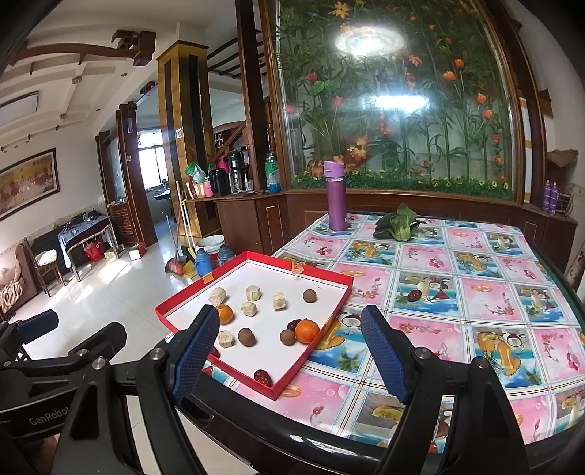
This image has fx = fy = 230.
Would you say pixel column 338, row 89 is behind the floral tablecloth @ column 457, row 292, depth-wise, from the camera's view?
Yes
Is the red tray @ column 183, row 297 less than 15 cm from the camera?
No
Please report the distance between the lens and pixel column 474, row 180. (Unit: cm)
107.7 cm from the camera.
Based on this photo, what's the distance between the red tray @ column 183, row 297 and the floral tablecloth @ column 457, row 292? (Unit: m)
Straight line: 0.519 m.
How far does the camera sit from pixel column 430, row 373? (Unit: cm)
Roughly 5.8 cm from the viewpoint.
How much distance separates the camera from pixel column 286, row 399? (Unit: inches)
Around 8.4 in.
